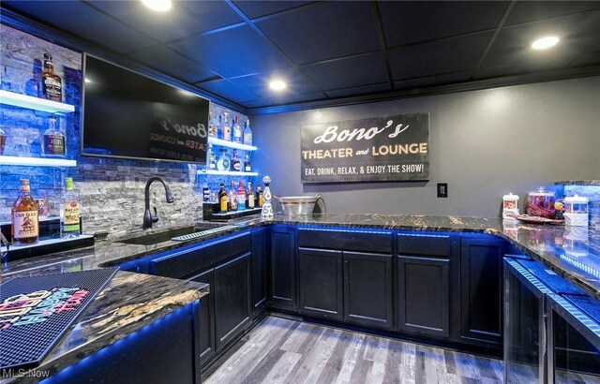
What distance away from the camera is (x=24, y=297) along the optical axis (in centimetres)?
82

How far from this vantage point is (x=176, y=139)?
7.71 feet

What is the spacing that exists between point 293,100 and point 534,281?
2.70 m

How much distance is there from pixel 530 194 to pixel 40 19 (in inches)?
149

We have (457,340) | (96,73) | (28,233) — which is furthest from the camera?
(457,340)

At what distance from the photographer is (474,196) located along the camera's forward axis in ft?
8.79

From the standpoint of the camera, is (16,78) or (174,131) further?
(174,131)

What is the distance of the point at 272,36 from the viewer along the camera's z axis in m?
1.80

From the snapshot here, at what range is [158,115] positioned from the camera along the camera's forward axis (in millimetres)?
2184

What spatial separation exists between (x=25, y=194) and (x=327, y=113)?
105 inches

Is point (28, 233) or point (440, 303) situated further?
point (440, 303)

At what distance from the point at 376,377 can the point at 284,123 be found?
8.87 ft

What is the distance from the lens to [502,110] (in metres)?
2.56

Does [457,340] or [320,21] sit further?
[457,340]

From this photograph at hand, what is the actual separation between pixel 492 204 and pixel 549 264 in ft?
5.53

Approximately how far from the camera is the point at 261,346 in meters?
2.22

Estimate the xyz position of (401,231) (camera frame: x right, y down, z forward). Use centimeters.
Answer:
(84, 33, 226)

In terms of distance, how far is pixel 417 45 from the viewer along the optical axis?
6.37 ft

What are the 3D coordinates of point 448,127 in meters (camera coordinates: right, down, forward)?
(1.49, -0.64, 2.76)

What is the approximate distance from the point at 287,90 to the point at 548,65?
225 centimetres

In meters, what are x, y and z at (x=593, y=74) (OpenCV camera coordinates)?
(2.44, -0.98, 2.29)

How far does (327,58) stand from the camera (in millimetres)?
2129

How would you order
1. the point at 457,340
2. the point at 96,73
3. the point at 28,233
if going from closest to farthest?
the point at 28,233
the point at 96,73
the point at 457,340
